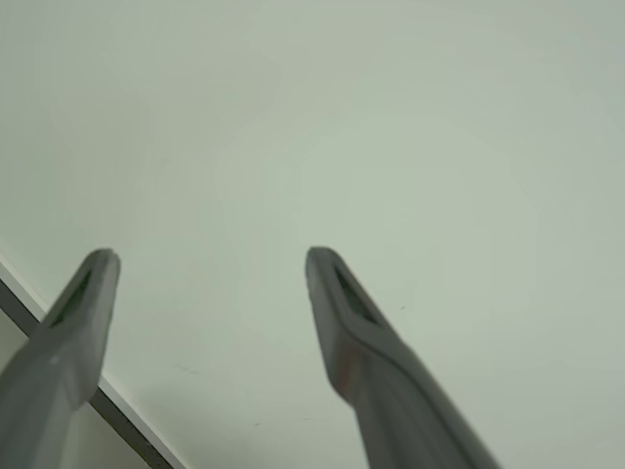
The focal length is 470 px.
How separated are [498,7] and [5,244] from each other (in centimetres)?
74.9

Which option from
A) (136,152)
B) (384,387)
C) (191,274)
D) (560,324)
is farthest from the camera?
(560,324)

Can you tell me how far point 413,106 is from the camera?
2.143 feet

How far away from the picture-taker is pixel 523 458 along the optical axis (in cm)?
109.0

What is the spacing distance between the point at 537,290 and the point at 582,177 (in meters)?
0.199

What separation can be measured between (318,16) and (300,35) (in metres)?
0.030

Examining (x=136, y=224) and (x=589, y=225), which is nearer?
(x=136, y=224)

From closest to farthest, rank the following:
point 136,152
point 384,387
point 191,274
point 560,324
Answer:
1. point 384,387
2. point 136,152
3. point 191,274
4. point 560,324

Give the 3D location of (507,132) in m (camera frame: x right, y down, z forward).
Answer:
(0.259, -0.139, 0.697)

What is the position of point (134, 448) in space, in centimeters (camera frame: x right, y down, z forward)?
(-35.4, 43.9, 88.8)

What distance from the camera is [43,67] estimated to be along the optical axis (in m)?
0.522

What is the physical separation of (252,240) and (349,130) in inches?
8.39

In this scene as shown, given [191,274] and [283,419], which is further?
[283,419]

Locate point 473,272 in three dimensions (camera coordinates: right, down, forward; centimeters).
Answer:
(24.8, 6.0, 81.1)

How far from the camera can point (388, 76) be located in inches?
24.65

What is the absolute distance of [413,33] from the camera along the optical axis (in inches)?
23.85

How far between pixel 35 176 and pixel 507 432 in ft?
3.323

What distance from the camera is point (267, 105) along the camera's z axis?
0.611 metres

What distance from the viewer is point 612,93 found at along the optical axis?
69.5 cm

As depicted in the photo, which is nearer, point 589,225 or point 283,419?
point 589,225

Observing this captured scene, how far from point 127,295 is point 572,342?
2.556ft

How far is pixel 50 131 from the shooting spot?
56.3cm

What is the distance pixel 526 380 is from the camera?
3.156ft
